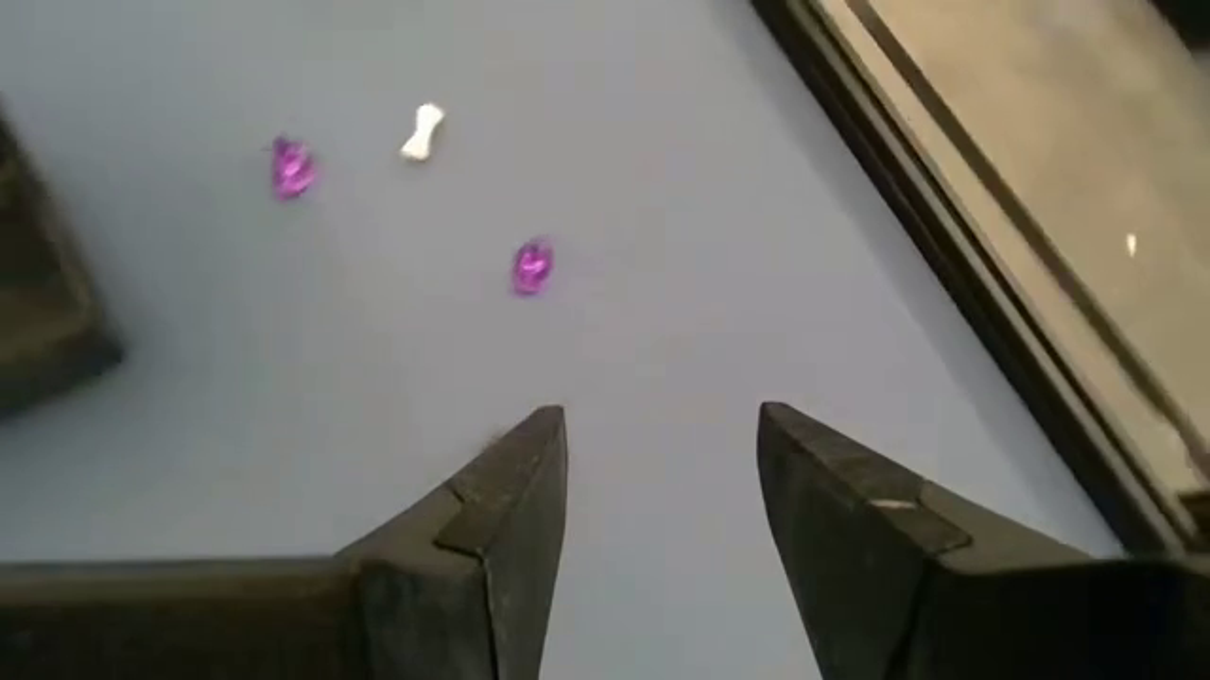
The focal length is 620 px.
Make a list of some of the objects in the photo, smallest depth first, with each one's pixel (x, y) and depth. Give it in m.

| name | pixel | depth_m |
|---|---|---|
| shiny purple wrapped candy | [293, 169] | 0.238 |
| shiny purple wrapped candy | [534, 263] | 0.247 |
| small white bone-shaped object | [430, 118] | 0.258 |

